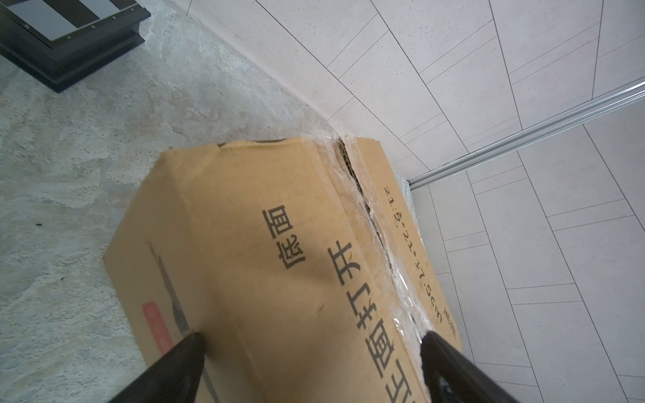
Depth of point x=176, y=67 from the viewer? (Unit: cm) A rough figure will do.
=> 30 cm
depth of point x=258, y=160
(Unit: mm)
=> 107 mm
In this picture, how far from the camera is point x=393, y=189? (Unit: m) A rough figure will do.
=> 0.22 m
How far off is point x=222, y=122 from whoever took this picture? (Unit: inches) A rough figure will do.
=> 13 in
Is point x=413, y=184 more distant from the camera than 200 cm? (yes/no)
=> No
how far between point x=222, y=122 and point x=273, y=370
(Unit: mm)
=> 326 mm
